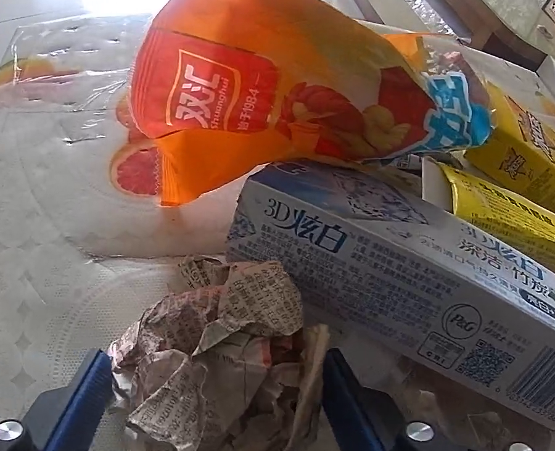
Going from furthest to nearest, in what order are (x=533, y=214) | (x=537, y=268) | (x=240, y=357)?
(x=533, y=214) > (x=537, y=268) > (x=240, y=357)

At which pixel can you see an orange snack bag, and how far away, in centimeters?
(277, 105), 12.0 centimeters

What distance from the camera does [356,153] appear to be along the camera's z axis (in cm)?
13.3

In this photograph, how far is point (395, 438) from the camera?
0.073 m

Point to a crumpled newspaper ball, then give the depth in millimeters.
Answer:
(208, 327), 94 millimeters

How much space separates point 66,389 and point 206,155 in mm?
90

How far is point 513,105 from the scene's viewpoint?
0.716 feet

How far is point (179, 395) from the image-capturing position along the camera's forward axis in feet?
0.281

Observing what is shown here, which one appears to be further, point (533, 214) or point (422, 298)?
point (533, 214)

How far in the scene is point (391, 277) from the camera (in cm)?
10.9

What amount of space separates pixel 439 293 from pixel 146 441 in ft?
0.305

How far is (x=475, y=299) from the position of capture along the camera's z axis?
9.9 centimetres

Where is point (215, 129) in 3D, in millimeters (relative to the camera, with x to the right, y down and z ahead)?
(-20, -33, 125)

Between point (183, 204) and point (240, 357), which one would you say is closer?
point (240, 357)

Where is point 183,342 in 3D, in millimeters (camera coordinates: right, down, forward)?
(-25, 32, 98)

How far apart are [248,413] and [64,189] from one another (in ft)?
0.440

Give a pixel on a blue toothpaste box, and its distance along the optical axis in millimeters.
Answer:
(401, 290), 109 millimeters

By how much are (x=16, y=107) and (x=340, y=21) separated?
185 millimetres

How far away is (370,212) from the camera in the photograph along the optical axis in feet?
0.390

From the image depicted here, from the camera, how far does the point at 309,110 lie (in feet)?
0.394
